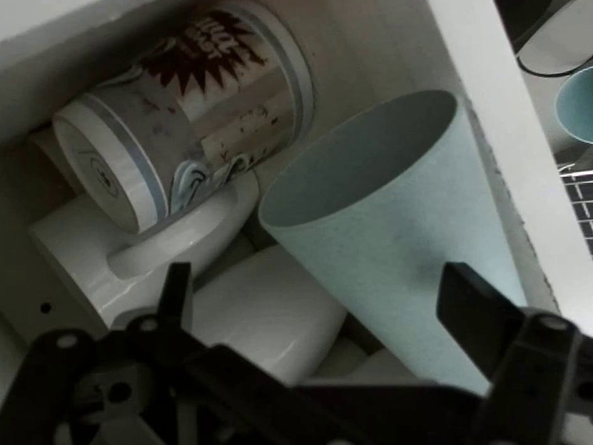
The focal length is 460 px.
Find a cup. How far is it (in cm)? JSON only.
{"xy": [378, 208], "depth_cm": 15.0}
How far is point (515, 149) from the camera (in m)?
0.192
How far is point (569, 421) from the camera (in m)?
0.244
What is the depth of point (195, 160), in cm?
21.5
